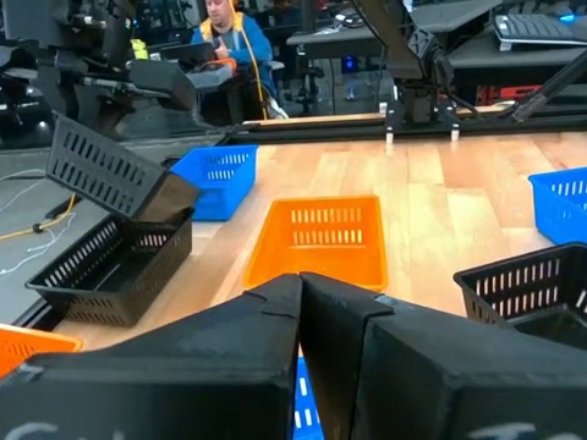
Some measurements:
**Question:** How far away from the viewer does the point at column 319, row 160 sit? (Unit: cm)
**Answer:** About 71.3 cm.

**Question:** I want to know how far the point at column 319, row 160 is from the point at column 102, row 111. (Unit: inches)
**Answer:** It's about 16.7 in.

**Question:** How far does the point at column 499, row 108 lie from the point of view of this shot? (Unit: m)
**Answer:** 0.762 m from the camera.

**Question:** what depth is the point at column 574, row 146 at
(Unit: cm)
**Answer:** Approximately 64.8 cm.

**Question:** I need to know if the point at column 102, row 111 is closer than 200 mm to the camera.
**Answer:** No.

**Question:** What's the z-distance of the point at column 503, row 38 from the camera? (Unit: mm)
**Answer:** Looks like 906 mm.

